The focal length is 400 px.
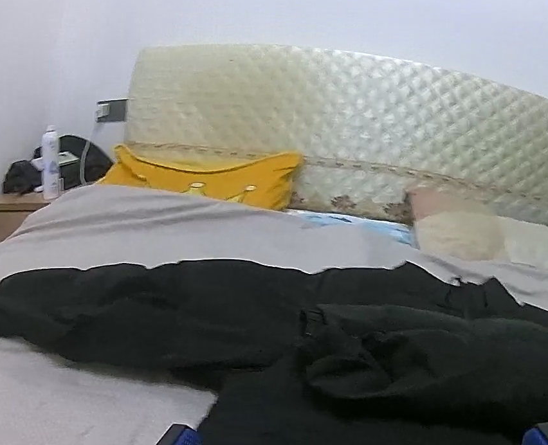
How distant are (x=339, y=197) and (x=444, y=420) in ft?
3.192

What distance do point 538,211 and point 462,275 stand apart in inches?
24.27

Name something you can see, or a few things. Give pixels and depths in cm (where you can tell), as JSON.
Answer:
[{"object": "beige pillow", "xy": [465, 231], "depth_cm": 92.4}, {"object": "quilted cream headboard", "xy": [368, 134], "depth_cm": 117.6}, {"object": "nightstand", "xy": [8, 211]}, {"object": "yellow pillow", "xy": [208, 179], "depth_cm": 112.2}]

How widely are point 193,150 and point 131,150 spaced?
22.8cm

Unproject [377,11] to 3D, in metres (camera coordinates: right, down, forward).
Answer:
(0.288, -0.712, 1.142)

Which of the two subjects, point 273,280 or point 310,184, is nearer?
point 273,280

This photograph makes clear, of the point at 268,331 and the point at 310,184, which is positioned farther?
the point at 310,184

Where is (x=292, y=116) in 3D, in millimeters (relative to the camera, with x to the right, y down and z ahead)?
(47, -331, 1202)

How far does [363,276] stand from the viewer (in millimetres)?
570

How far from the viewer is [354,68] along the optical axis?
1.143 metres

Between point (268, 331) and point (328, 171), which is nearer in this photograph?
point (268, 331)

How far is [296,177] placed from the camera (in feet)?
4.055

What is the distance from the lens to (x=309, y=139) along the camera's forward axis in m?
1.208

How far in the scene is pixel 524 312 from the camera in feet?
1.716

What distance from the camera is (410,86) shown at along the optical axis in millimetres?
1124

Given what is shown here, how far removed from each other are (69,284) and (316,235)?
1.678 ft

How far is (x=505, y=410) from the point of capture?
271mm

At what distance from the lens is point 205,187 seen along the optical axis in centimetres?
109.0
